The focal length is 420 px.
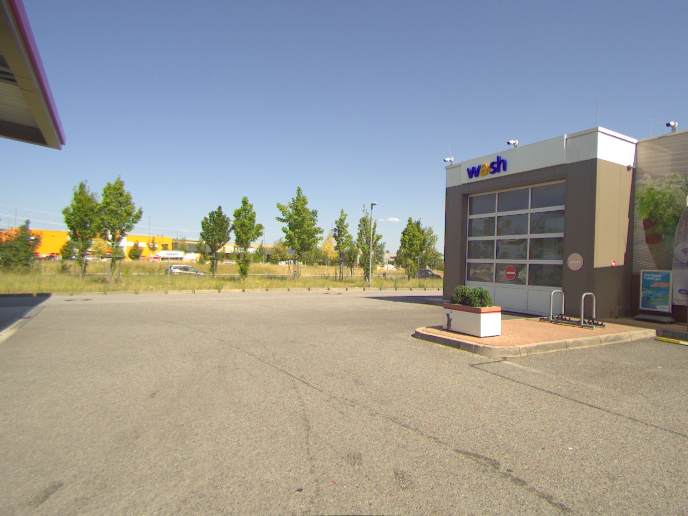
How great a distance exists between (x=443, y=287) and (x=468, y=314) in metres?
6.92

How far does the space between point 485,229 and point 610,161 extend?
5.40 metres

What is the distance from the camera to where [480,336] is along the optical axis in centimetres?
706

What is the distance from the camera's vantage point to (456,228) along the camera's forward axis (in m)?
13.8

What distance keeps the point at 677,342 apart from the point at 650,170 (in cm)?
479

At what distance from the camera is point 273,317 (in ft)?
33.4

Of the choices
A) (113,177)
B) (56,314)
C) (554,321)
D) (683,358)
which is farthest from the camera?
(113,177)

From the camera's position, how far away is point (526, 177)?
450 inches

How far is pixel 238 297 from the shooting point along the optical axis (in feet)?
49.6

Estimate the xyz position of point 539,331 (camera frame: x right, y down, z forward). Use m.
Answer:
(3.47, 1.26, 7.41)

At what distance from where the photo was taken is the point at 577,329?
25.7ft

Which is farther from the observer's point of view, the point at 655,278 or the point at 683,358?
the point at 655,278

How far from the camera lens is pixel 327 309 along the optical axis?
451 inches

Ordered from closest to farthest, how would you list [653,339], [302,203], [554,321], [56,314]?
[653,339] → [554,321] → [56,314] → [302,203]

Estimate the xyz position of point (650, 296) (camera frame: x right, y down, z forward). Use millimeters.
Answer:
(7222, 861, 9751)

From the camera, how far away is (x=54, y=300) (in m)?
13.2

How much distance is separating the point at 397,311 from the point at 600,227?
532cm

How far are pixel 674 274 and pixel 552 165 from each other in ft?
12.2

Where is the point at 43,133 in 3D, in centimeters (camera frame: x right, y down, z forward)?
(-799, -318, 1154)

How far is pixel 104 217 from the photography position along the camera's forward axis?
21.2 meters

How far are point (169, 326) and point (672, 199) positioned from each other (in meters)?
11.7

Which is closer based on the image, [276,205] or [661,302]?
[661,302]

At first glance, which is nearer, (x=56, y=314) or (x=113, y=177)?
(x=56, y=314)
